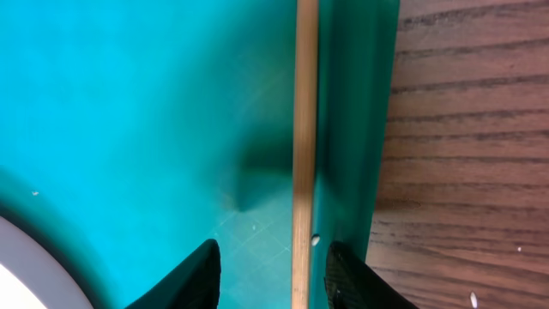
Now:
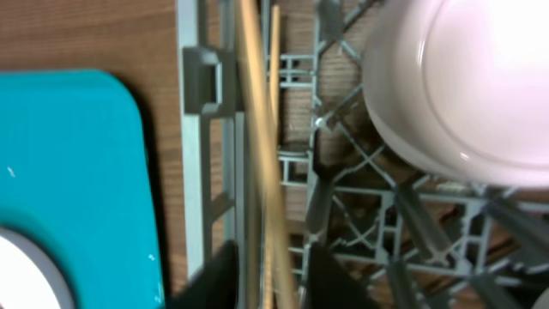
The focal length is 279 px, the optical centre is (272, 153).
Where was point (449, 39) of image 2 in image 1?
out of view
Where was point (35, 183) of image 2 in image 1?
out of view
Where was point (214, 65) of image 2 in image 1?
out of view
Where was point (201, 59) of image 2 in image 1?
out of view
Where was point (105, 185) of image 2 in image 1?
[181, 60]
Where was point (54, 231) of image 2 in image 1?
[40, 188]
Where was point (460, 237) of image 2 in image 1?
out of view
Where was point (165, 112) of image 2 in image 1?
out of view
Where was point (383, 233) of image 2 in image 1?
out of view
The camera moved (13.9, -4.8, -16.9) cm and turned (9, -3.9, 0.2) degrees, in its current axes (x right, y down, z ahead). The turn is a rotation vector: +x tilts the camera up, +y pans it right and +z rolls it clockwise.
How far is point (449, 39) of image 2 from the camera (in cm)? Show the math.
Same point in image 1: out of view, so can't triangulate
Depth ≈ 9.7 cm
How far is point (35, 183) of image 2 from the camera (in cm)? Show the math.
Same point in image 1: out of view, so can't triangulate
Depth ≈ 29.4 cm
